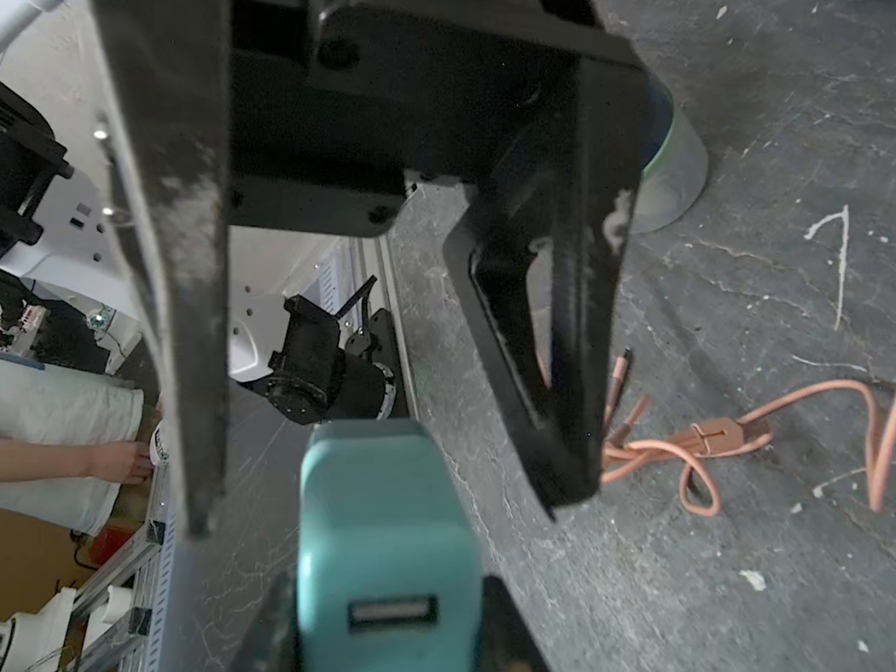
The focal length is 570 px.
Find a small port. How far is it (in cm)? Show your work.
Location: (403, 611)
Endpoints: (348, 617), (437, 609)
Size in the image = √((437 - 348)² + (617 - 609)²) = 89 px
True size ≈ 1.2 cm
Depth = focal length · true size / size in the image = 570 · 1.2 / 89 = 7.7 cm
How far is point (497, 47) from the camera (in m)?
0.112
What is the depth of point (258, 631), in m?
0.078
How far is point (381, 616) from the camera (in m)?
0.080
